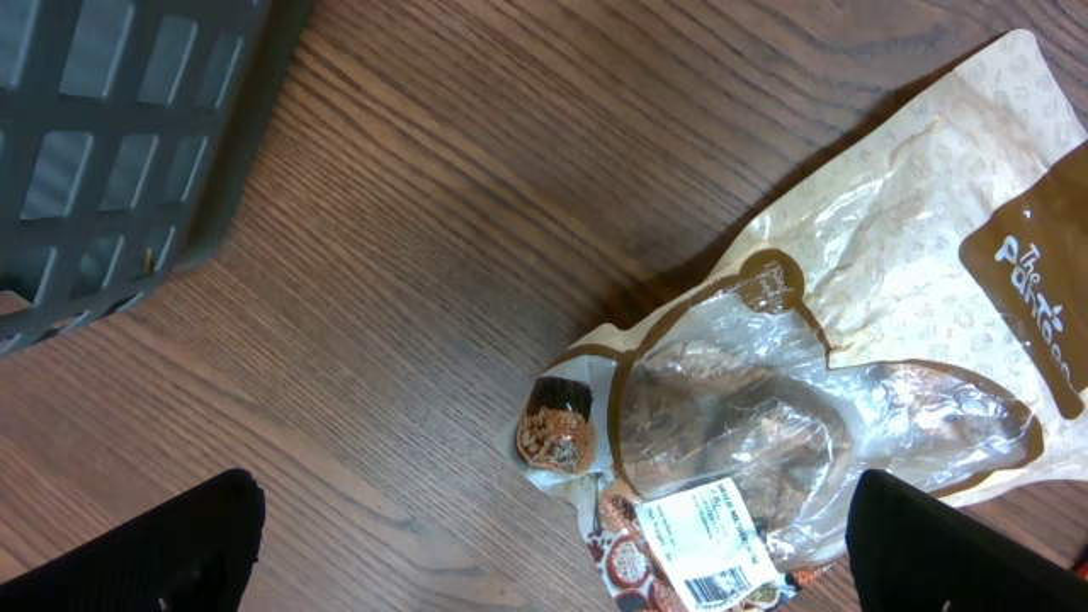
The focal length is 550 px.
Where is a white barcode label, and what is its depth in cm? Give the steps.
Location: (708, 549)
Edge pixels: (664, 567), (752, 523)
Apparent span = √((752 − 664)² + (567 − 523)²) = 98 px
True span ≈ 3.8 cm
Depth = focal length × true span ÷ apparent span = 550 × 3.8 ÷ 98 = 21.3 cm
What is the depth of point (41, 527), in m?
0.32
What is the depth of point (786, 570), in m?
0.21
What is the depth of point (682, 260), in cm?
21.7
